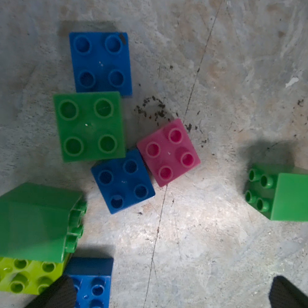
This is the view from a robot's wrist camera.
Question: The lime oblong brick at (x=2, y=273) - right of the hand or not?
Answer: no

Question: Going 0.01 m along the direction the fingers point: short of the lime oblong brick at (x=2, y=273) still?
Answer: yes

